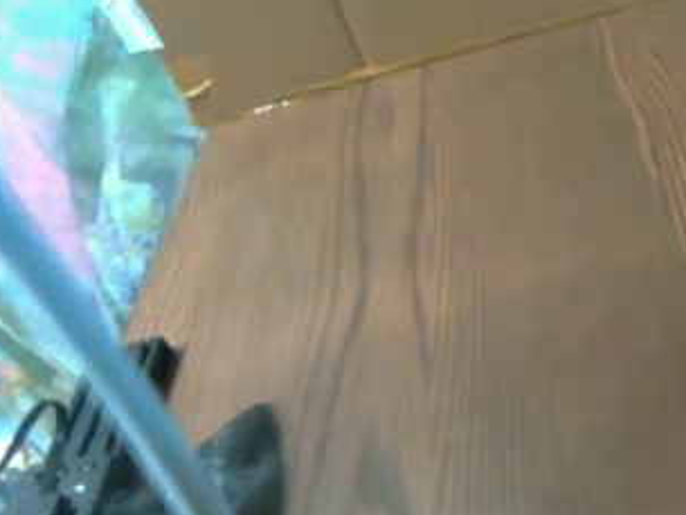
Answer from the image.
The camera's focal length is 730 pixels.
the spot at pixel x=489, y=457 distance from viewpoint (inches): 16.6
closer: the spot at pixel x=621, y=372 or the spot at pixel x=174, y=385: spot at pixel x=621, y=372
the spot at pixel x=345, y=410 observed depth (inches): 19.4
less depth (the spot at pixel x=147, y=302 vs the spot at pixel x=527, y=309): spot at pixel x=527, y=309
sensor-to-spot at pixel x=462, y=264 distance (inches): 21.4
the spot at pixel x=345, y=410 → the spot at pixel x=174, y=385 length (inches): 6.0
